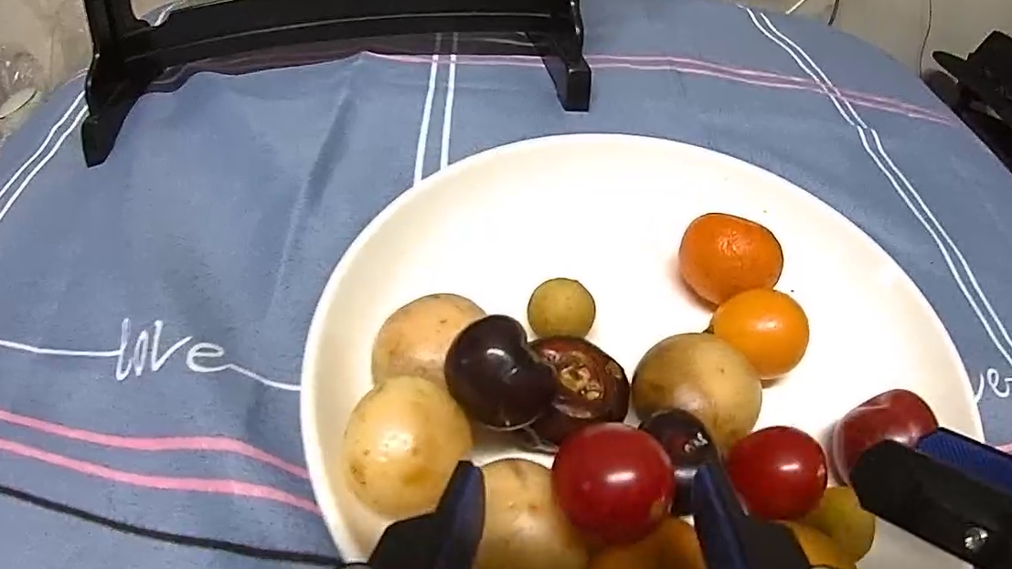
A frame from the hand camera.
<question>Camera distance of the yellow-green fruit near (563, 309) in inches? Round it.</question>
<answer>8 inches</answer>
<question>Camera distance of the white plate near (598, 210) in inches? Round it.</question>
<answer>10 inches</answer>
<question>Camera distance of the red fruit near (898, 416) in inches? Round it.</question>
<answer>7 inches</answer>
